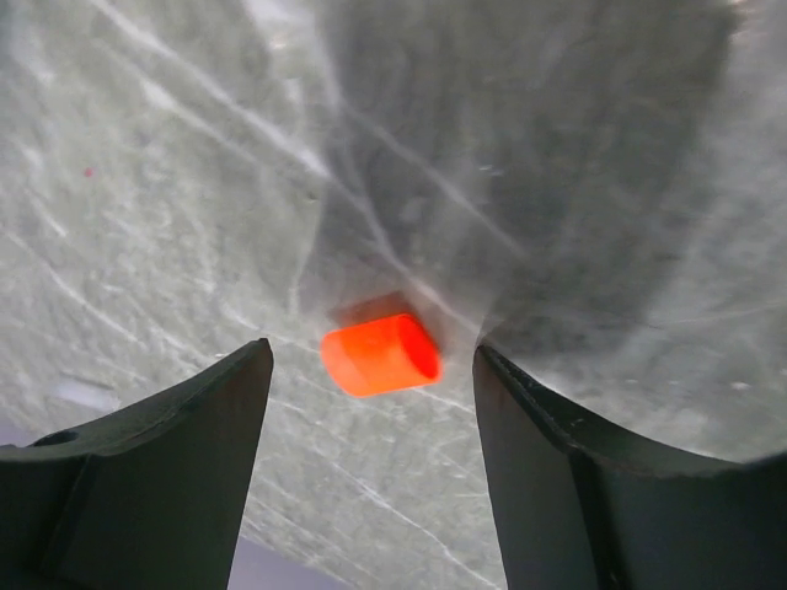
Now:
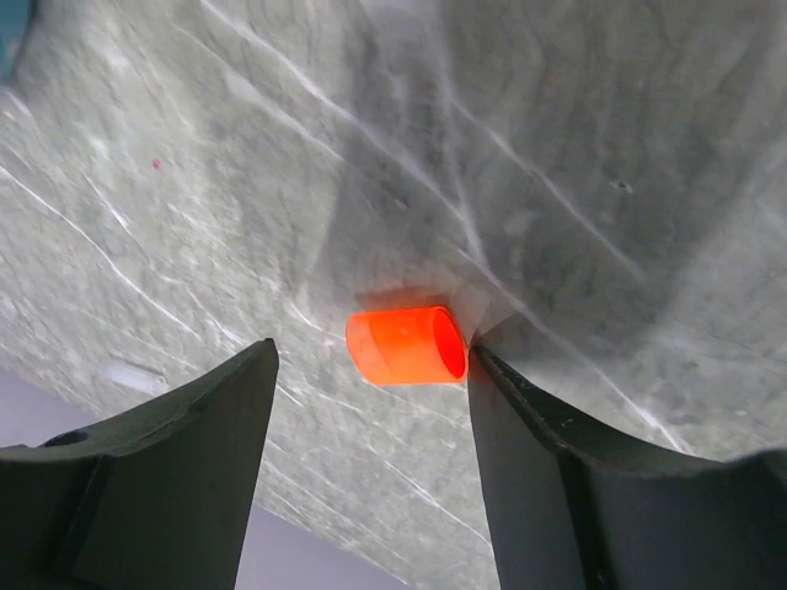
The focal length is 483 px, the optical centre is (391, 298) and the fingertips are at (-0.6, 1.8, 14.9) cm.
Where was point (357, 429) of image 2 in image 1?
[302, 431]
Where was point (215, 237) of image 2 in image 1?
[149, 242]
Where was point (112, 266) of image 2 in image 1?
[55, 277]
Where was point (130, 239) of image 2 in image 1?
[70, 249]
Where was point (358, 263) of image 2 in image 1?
[280, 259]
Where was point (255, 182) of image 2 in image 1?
[179, 185]
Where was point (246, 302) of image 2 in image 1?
[184, 306]
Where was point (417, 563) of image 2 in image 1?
[379, 574]
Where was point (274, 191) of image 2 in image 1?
[197, 192]
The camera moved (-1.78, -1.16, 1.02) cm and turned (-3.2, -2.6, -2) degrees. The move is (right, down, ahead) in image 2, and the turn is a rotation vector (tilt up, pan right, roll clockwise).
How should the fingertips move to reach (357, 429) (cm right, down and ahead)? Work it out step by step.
In image 1: (302, 431)
Lens distortion: small
Without the rotation = (302, 431) rotated by (3.2, 2.6, 2) degrees = (322, 399)
Shift in x = 322 - 357 = -35 px
Pixels from centre = 322 - 391 = -69 px
Depth = (focal length * move right - pixels from centre * move ahead) / shift = (483 * (-1.78) - (-69) * 1.02) / (-35) = (-859.74 - (-70.38)) / (-35) = -789.36 / (-35) = 22.6 cm
Right of the camera = (x - centre x) * depth / focal length = (357 - 391) * 22.6 / 483 = -1.6 cm
Down from the camera = (y - centre y) * depth / focal length = (429 - 298) * 22.6 / 483 = 6.1 cm
From the fingertips = (right, down, depth) - fingertips = (-1.6, 6.1, 22.6) - (-0.6, 1.8, 14.9) = (-1.0, 4.3, 7.7) cm
Would the fingertips close on that exact spot? no
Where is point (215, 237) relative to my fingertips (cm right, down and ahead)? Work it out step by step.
In image 1: (149, 242)
Lens distortion: small
Without the rotation = (149, 242) rotated by (3.2, 2.6, 2) degrees = (176, 208)
Shift in x = 176 - 215 = -39 px
Pixels from centre = 176 - 391 = -215 px
Depth = (focal length * move right - pixels from centre * move ahead) / shift = (483 * (-1.78) - (-215) * 1.02) / (-39) = (-859.74 - (-219.3)) / (-39) = -640.44 / (-39) = 16.4 cm
Right of the camera = (x - centre x) * depth / focal length = (215 - 391) * 16.4 / 483 = -6.0 cm
Down from the camera = (y - centre y) * depth / focal length = (237 - 298) * 16.4 / 483 = -2.1 cm
From the fingertips = (right, down, depth) - fingertips = (-6.0, -2.1, 16.4) - (-0.6, 1.8, 14.9) = (-5.4, -3.9, 1.5) cm
Would the fingertips close on that exact spot? no
